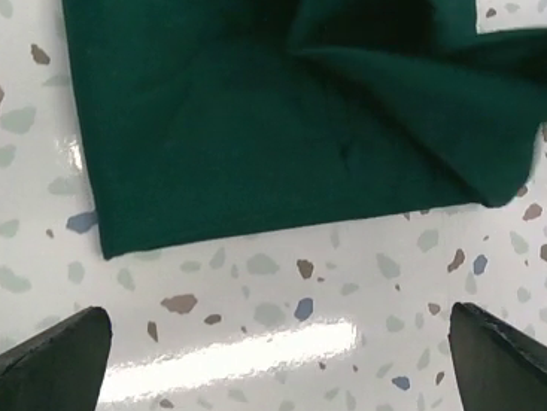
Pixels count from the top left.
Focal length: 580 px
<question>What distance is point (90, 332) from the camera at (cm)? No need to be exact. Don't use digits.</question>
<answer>Fourteen centimetres</answer>
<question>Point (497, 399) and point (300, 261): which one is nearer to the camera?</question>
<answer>Point (497, 399)</answer>
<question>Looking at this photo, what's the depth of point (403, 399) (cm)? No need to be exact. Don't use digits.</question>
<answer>Forty centimetres</answer>
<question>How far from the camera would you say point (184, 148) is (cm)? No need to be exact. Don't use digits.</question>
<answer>Thirty-four centimetres</answer>
